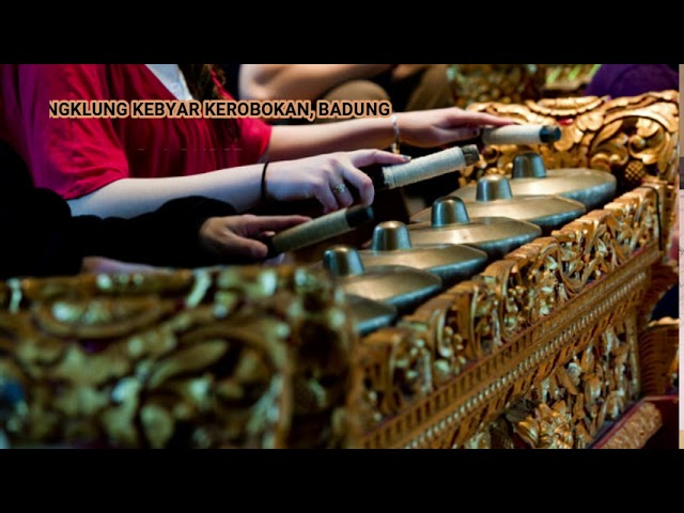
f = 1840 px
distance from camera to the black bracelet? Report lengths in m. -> 2.67 m
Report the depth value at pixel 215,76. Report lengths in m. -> 2.79 m
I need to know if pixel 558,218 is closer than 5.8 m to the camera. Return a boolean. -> true
